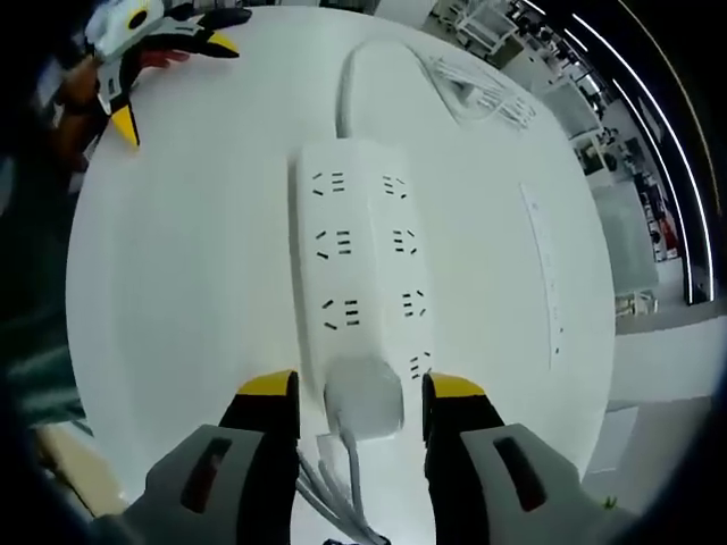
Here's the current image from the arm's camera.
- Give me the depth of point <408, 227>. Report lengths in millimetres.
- about 178 mm
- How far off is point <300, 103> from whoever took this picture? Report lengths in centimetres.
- about 20.2 cm
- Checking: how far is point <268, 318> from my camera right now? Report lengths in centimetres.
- about 16.2 cm
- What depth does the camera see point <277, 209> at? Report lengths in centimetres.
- about 17.8 cm
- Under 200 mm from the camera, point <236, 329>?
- yes
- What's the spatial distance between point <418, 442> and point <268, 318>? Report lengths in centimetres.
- about 17.4 cm
